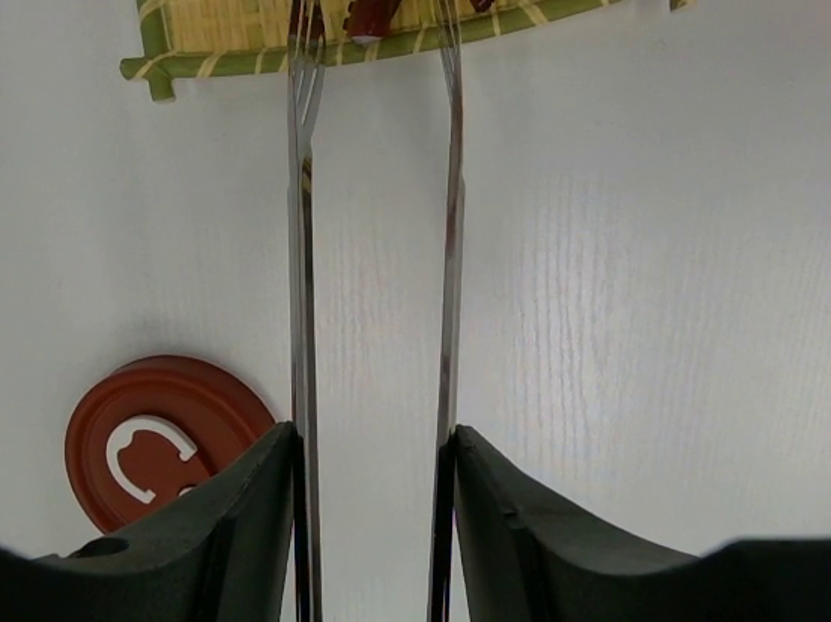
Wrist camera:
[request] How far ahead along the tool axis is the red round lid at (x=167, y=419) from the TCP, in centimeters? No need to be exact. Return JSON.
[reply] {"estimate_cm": 8}
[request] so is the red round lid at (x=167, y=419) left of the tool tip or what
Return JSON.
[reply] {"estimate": true}
